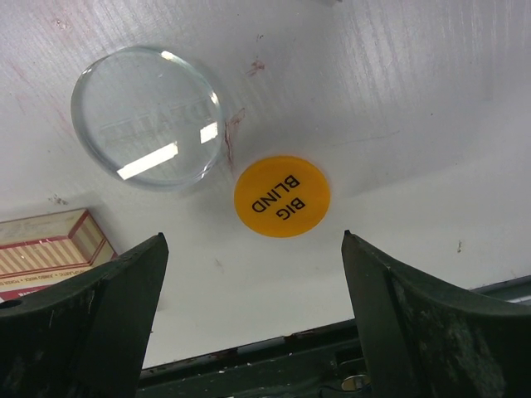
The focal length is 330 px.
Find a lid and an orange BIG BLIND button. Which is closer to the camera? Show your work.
Lid: at (148, 118), depth ~ 14.1 cm
Orange BIG BLIND button: at (283, 192), depth ~ 16.2 cm
Compare the depths: 14.1 < 16.2
Answer: lid
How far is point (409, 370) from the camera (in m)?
0.08
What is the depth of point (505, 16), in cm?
12.0
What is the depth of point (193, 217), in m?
0.17
